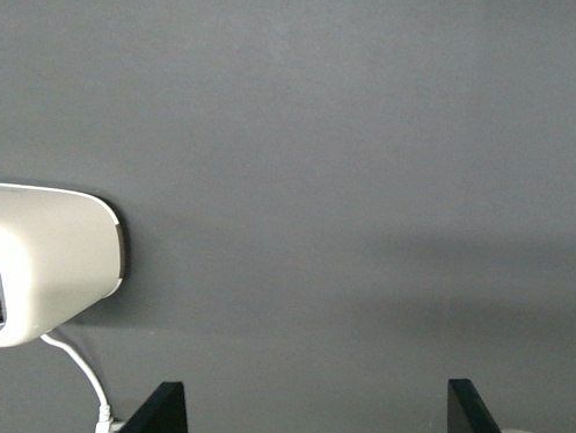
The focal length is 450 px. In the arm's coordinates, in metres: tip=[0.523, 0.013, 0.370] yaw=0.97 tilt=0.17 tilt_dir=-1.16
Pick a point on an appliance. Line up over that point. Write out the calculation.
Appliance: pixel (43, 259)
Where the gripper would land: (366, 219)
Offset right in the image ≈ -0.298 m
Offset up in the image ≈ -0.013 m
Image right, in the arm's axes = (cos(yaw), sin(yaw)) = (cos(0.97), sin(0.97)) = (0.565, 0.825)
Image up, in the arm's axes = (-sin(yaw), cos(yaw)) = (-0.825, 0.565)
Move = offset right × image right + offset up × image up = -0.298 × (0.565, 0.825) + (-0.013) × (-0.825, 0.565) = (-0.158, -0.253) m
Goal = tip + move = (0.523, 0.013) + (-0.158, -0.253) = (0.365, -0.240) m
Distance to move = √((-0.158)² + (-0.253)²) = 0.298 m
Lined up already (within 0.02 m)? 0.298 ≥ 0.02, so no
